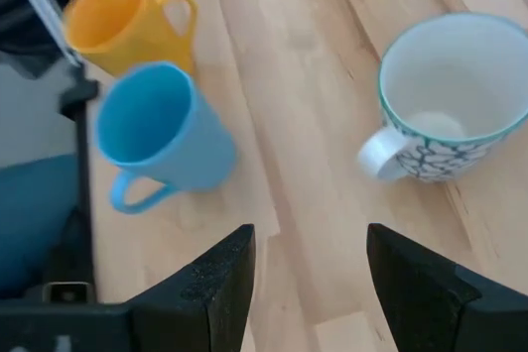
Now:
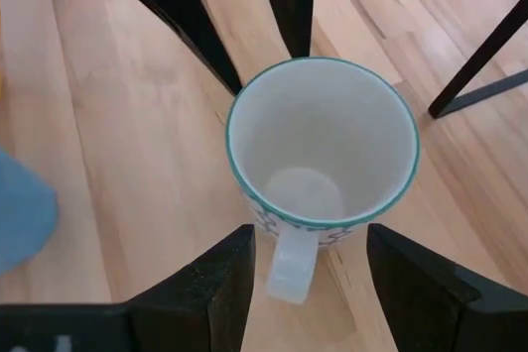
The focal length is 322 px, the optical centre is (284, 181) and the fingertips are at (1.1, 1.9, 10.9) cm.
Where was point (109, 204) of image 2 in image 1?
[269, 144]
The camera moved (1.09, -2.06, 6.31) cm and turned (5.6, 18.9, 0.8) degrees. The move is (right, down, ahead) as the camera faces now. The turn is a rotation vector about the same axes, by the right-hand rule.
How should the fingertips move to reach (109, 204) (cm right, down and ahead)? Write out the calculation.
Match in image 1: (269, 144)
Lens distortion: small
With the camera's turn undone = (269, 144) rotated by (-5.6, -18.9, -0.8) degrees = (157, 175)
Parallax in x = 157 − 109 = 48 px
Pixels from centre = 157 − 284 = -127 px
Depth = (focal length × move right − pixels from centre × move ahead) / parallax = (322 × 1.09 − (-127) × 6.31) / 48 = (350.98 − (-801.37)) / 48 = 1152.35 / 48 = 24.0 cm
Right of the camera = (x − centre x) × depth / focal length = (109 − 284) × 24.0 / 322 = -13.0 cm
Down from the camera = (y − centre y) × depth / focal length = (204 − 181) × 24.0 / 322 = 1.7 cm
Offset = (right, down, depth) − fingertips = (-13.0, 1.7, 24.0) − (1.1, 1.9, 10.9) = (-14.1, -0.2, 13.1) cm
If I closed now, would that point be between the fingertips? no
